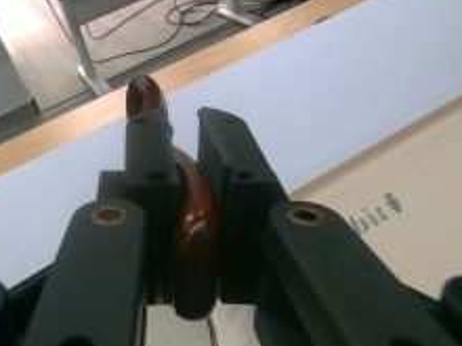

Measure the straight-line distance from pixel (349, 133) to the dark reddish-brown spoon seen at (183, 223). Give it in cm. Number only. 36.8
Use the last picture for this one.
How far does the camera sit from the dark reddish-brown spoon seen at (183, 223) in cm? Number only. 8.8
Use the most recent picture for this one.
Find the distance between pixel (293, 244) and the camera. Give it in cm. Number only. 7.3
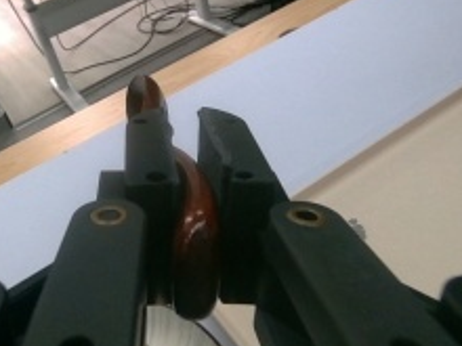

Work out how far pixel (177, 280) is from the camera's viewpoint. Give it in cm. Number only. 8.9
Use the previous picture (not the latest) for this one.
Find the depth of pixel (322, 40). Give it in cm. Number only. 57.1
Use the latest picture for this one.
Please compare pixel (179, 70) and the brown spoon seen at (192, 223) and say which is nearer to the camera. brown spoon seen at (192, 223)
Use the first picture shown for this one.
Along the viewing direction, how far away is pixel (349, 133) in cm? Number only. 43.6
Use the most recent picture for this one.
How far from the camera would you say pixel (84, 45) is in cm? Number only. 238.9
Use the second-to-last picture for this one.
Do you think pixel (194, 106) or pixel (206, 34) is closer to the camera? pixel (194, 106)
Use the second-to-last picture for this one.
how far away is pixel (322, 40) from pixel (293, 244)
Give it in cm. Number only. 53.6
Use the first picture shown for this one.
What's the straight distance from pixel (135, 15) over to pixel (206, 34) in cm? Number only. 61.3
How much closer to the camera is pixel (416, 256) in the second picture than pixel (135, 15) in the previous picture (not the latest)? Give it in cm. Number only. 226.9
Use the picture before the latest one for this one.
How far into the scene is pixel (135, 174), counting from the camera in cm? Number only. 8.6
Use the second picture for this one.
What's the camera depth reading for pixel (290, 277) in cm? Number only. 7.2
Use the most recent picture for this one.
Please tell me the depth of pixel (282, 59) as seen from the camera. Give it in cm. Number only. 55.1
